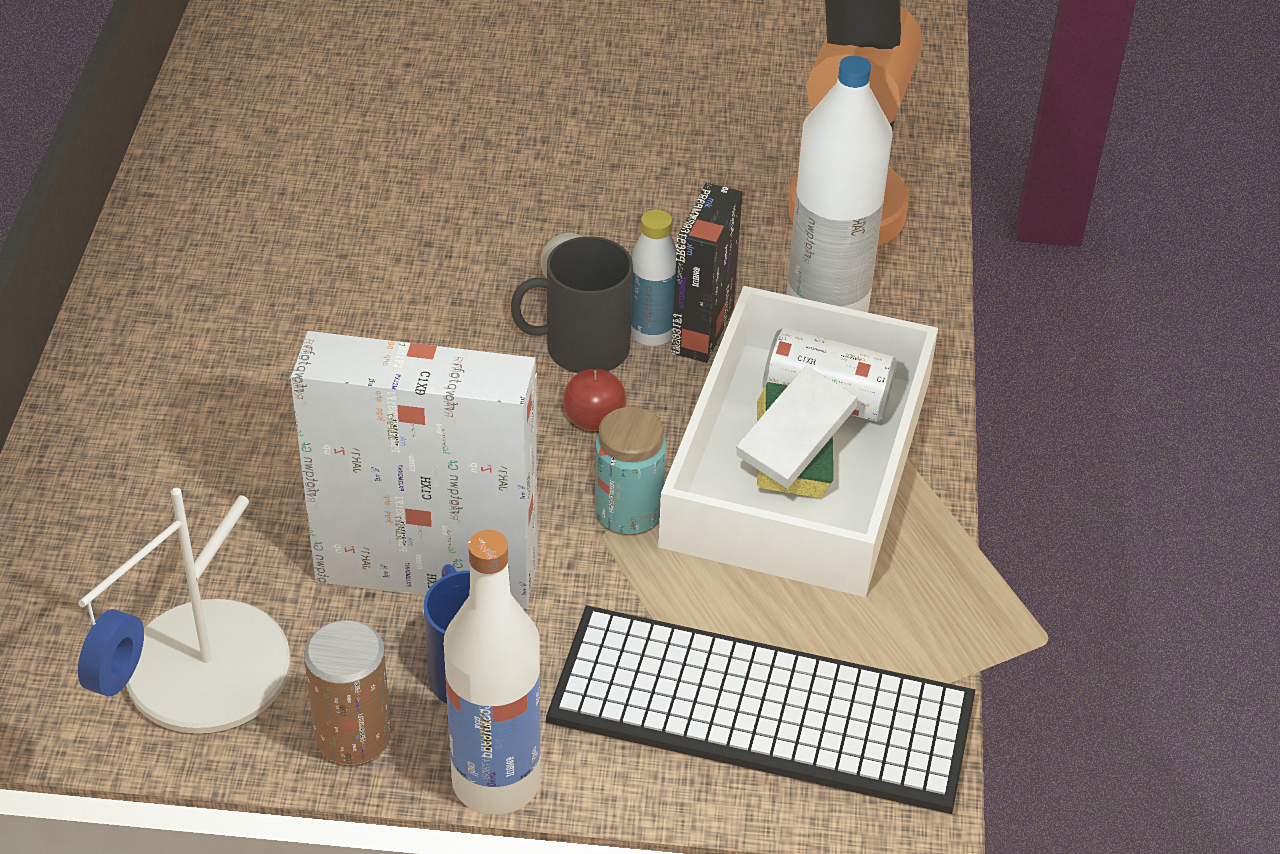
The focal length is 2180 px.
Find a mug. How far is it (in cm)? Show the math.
Pixel: (581, 314)
Opposite edges: (569, 370), (573, 238)
Apparent size = sqrt((573 - 569)^2 + (370 - 238)^2) = 132 px
Actual size ≈ 13.3 cm
Depth = focal length * actual size / apparent size = 2180 * 13.3 / 132 = 219.7 cm
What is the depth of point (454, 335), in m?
2.249
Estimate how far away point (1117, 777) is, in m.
2.984
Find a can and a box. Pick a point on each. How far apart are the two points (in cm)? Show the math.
Can: pixel (836, 366), depth ≈ 212.0 cm
Box: pixel (706, 272), depth ≈ 214.4 cm
Gap across the image ≈ 15.6 cm
Depth gap = 214.4 - 212.0 = 2.4 cm
Distance = sqrt(gap across the image^2 + depth gap^2) = sqrt(15.6^2 + 2.4^2) = 15.8 cm
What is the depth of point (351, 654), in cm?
179.9
